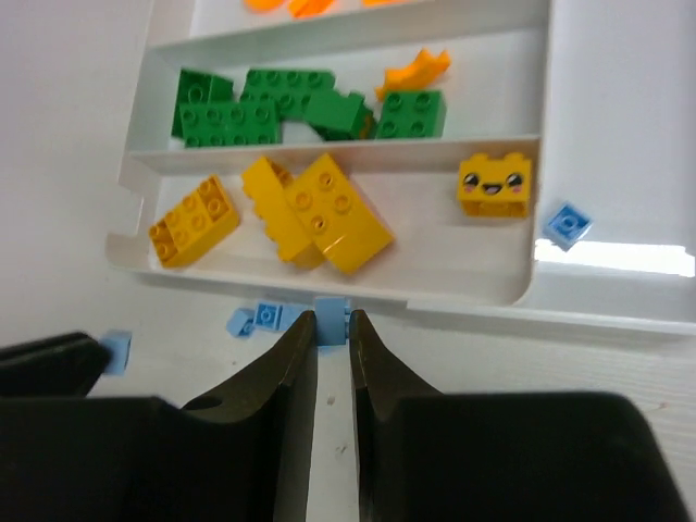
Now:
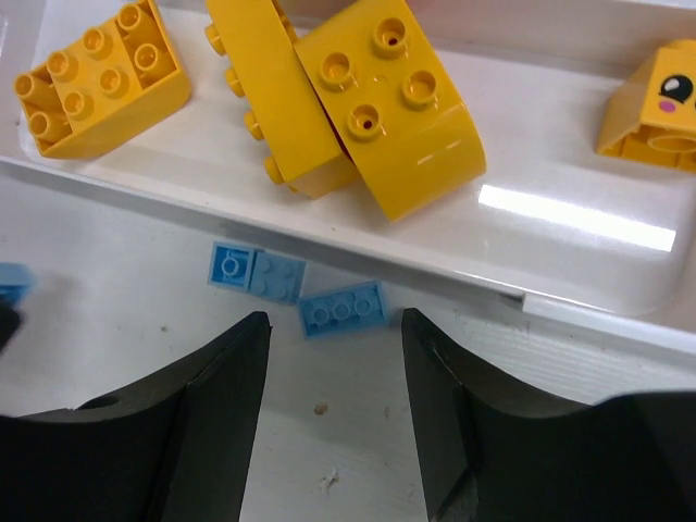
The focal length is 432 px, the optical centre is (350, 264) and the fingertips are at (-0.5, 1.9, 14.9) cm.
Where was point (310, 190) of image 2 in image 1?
[305, 264]
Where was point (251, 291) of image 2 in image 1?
[279, 329]
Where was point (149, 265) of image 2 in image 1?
[223, 324]
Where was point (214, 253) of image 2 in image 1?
[258, 309]
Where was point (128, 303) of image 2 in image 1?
[213, 350]
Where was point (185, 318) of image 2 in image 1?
[244, 354]
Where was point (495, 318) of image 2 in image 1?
[428, 326]
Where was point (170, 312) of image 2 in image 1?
[236, 352]
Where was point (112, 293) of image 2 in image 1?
[204, 344]
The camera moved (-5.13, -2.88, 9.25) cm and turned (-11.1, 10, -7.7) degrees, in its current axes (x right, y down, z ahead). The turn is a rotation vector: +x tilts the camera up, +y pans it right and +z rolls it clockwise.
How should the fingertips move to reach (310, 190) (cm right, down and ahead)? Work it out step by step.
Same point in image 1: (305, 264)
Lens distortion: small
Without the rotation = (305, 264) rotated by (11.1, -10, 7.7) degrees = (231, 166)
Disparity in x = 231 - 310 = -79 px
Pixels from centre = 231 - 350 = -119 px
Depth = (focal length * move right - pixels from centre * move ahead) / disparity = (432 * (-5.13) - (-119) * 9.25) / (-79) = (-2216.16 - (-1100.75)) / (-79) = -1115.41 / (-79) = 14.1 cm
Right of the camera = (x - centre x) * depth / focal length = (310 - 350) * 14.1 / 432 = -1.3 cm
Down from the camera = (y - centre y) * depth / focal length = (190 - 264) * 14.1 / 432 = -2.4 cm
From the fingertips = (right, down, depth) - fingertips = (-1.3, -2.4, 14.1) - (-0.5, 1.9, 14.9) = (-0.8, -4.3, -0.8) cm
Is that point where the fingertips would close? no
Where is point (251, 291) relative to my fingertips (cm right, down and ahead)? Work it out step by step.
Same point in image 1: (279, 329)
Lens distortion: small
Without the rotation = (279, 329) rotated by (11.1, -10, 7.7) degrees = (197, 230)
Disparity in y = 230 - 291 = -61 px
Pixels from centre = 230 - 264 = -34 px
Depth = (focal length * move down - pixels from centre * move ahead) / disparity = (432 * (-2.88) - (-34) * 9.25) / (-61) = (-1244.16 - (-314.5)) / (-61) = -929.66 / (-61) = 15.2 cm
Right of the camera = (x - centre x) * depth / focal length = (251 - 350) * 15.2 / 432 = -3.5 cm
Down from the camera = (y - centre y) * depth / focal length = (291 - 264) * 15.2 / 432 = 0.9 cm
From the fingertips = (right, down, depth) - fingertips = (-3.5, 0.9, 15.2) - (-0.5, 1.9, 14.9) = (-3.0, -1.0, 0.3) cm
Is that point where the fingertips would close? maybe
